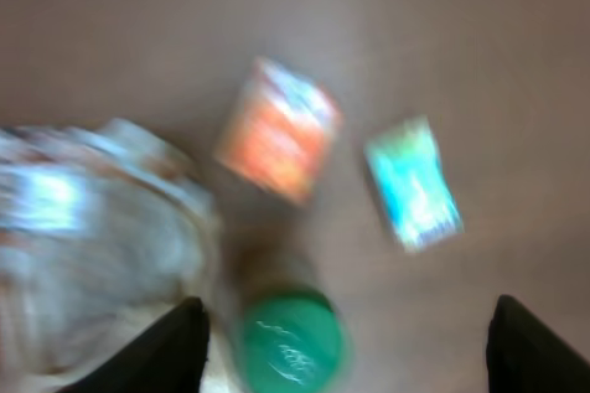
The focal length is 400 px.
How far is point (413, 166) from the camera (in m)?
0.293
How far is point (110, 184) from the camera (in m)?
0.283
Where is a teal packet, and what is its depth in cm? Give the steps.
Position in the image: (402, 153)
Edges: (382, 197), (441, 175)
Size in pixels = √((441 − 382)² + (197 − 175)²) = 63 px
Real size ≈ 4.7 cm
Depth = focal length × real size / size in pixels = 400 × 4.7 / 63 = 29.8 cm
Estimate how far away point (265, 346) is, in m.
0.228
